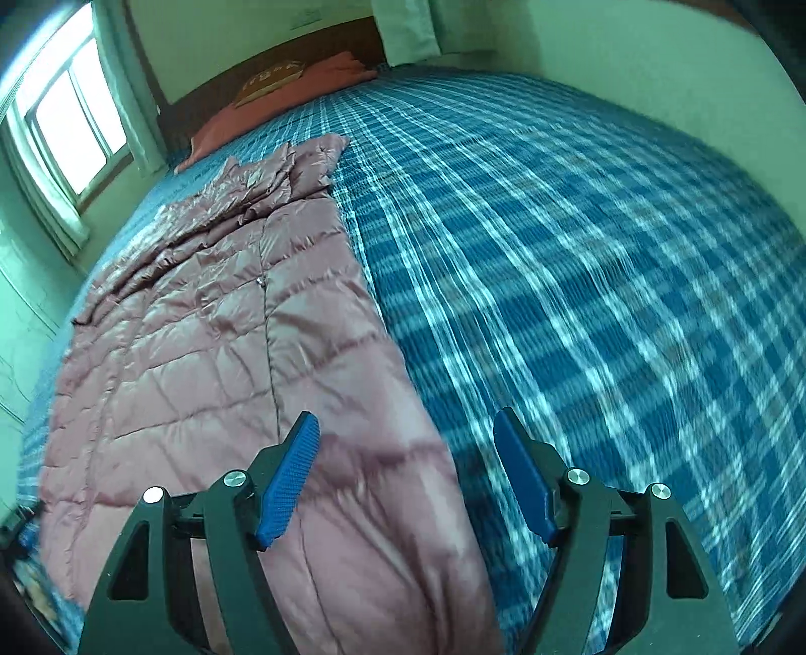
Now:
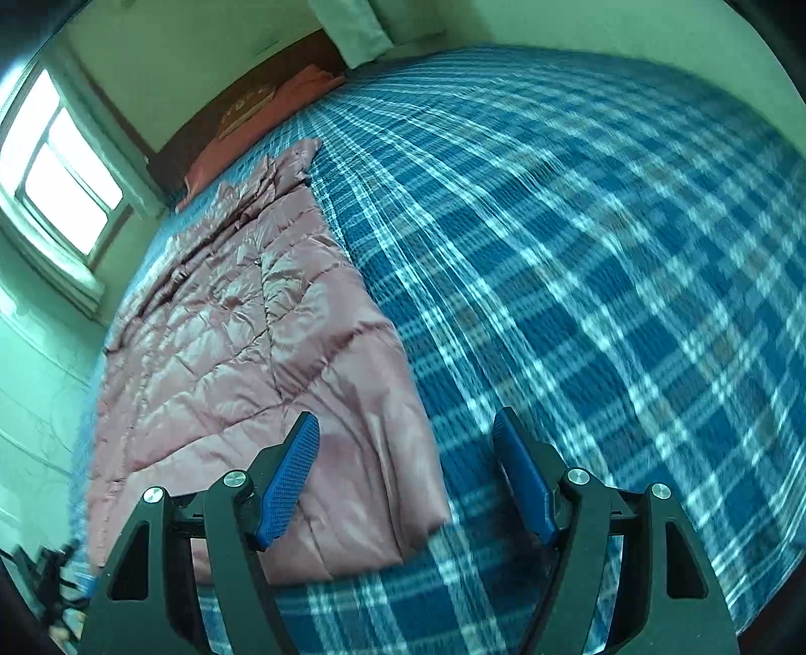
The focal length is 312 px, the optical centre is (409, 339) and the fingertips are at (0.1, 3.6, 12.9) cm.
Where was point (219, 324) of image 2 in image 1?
[206, 349]
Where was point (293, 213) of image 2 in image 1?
[312, 231]
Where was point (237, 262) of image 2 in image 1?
[234, 271]
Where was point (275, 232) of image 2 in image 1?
[287, 249]
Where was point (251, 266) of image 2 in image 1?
[252, 284]
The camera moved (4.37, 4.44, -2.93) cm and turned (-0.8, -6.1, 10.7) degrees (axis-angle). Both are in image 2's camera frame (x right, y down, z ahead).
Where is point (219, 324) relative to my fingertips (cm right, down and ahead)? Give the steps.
In image 1: (206, 349)
Lens distortion: too large to triangulate
Estimated depth ≈ 22.4 cm
Right of the camera ≈ -15.8 cm
Down from the camera ≈ -1.3 cm
From the fingertips = (right, down, depth) - fingertips = (-15.8, -1.3, 22.4) - (0.1, 3.6, 12.9) = (-15.9, -4.9, 9.5) cm
Between the fingers? no
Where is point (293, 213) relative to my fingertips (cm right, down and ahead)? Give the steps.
In image 1: (312, 231)
Lens distortion: too large to triangulate
Estimated depth ≈ 26.8 cm
Right of the camera ≈ -11.2 cm
Down from the camera ≈ -12.1 cm
From the fingertips = (right, down, depth) - fingertips = (-11.2, -12.1, 26.8) - (0.1, 3.6, 12.9) = (-11.3, -15.7, 13.9) cm
Between the fingers? no
